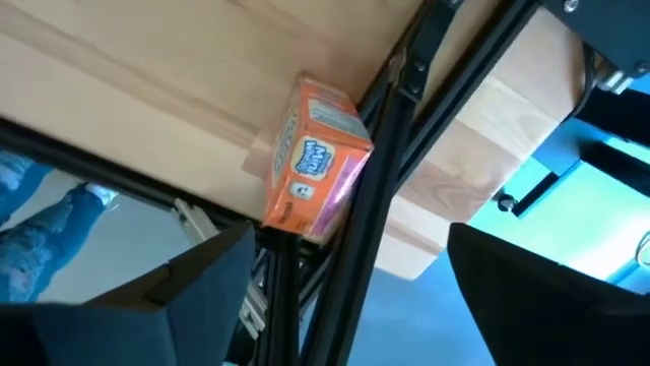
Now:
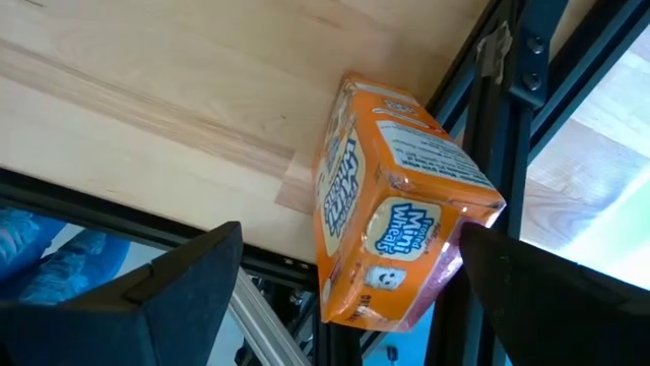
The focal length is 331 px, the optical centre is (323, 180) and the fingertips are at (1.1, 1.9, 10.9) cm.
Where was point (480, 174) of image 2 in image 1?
[366, 135]
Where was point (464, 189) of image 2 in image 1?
[350, 138]
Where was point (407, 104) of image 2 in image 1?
[338, 96]
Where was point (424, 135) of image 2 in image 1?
[336, 110]
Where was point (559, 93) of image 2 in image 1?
[446, 100]
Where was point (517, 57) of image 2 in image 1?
[406, 71]
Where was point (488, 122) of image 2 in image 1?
[385, 111]
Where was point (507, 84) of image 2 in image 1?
[398, 87]
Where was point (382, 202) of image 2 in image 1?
[299, 139]
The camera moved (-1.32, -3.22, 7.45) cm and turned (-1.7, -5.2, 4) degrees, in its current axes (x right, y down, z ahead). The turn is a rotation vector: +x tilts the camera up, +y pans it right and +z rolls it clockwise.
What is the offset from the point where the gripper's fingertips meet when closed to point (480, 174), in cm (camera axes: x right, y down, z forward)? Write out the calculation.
In image 1: (366, 135)
Lens distortion: small
Without the rotation = (366, 135) rotated by (1.7, 5.2, -4) degrees = (394, 120)
Parallax in x = 394 − 480 = -86 px
Pixels from centre = 394 − 323 = 71 px
Depth = (focal length × move right − pixels from centre × move ahead) ÷ parallax = (331 × (-1.32) − 71 × 7.45) ÷ (-86) = (-436.92 − 528.95) ÷ (-86) = -965.87 ÷ (-86) = 11.2 cm
Right of the camera = (x − centre x) × depth ÷ focal length = (480 − 323) × 11.2 ÷ 331 = 5.3 cm
Down from the camera = (y − centre y) × depth ÷ focal length = (174 − 180) × 11.2 ÷ 331 = -0.2 cm
Offset = (right, down, depth) − fingertips = (5.3, -0.2, 11.2) − (1.1, 1.9, 10.9) = (4.2, -2.1, 0.3) cm
Between the fingers? no
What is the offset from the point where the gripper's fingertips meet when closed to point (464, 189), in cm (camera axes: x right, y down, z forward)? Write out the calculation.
In image 1: (350, 138)
Lens distortion: small
Without the rotation = (350, 138) rotated by (1.7, 5.2, -4) degrees = (377, 125)
Parallax in x = 377 − 464 = -87 px
Pixels from centre = 377 − 323 = 54 px
Depth = (focal length × move right − pixels from centre × move ahead) ÷ parallax = (331 × (-1.32) − 54 × 7.45) ÷ (-87) = (-436.92 − 402.3) ÷ (-87) = -839.22 ÷ (-87) = 9.6 cm
Right of the camera = (x − centre x) × depth ÷ focal length = (464 − 323) × 9.6 ÷ 331 = 4.1 cm
Down from the camera = (y − centre y) × depth ÷ focal length = (189 − 180) × 9.6 ÷ 331 = 0.3 cm
Offset = (right, down, depth) − fingertips = (4.1, 0.3, 9.6) − (1.1, 1.9, 10.9) = (3.0, -1.6, -1.3) cm
Between the fingers? no
